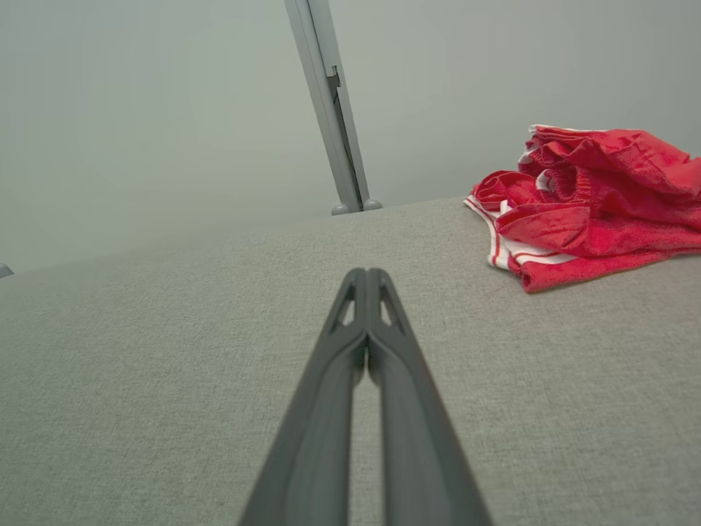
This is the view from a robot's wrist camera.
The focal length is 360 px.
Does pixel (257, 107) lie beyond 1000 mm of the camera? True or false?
False
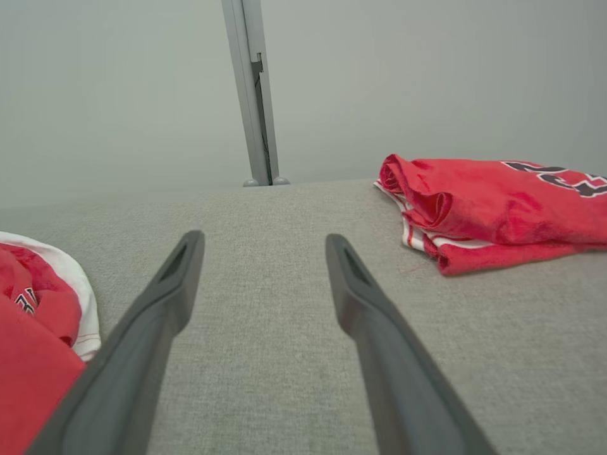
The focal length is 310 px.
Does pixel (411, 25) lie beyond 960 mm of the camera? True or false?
False
